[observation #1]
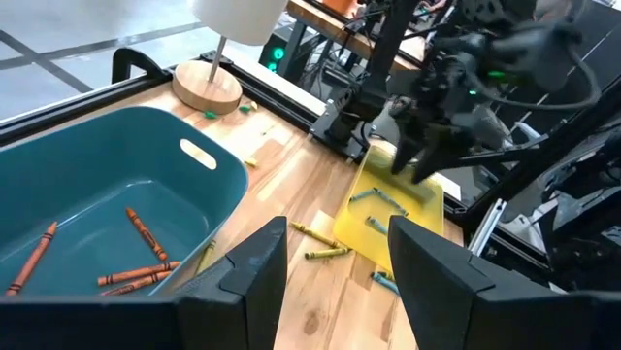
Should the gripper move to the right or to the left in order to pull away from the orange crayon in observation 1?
right
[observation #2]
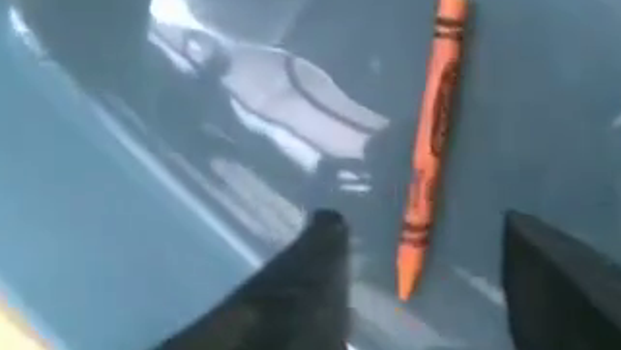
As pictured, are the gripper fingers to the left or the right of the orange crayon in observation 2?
left
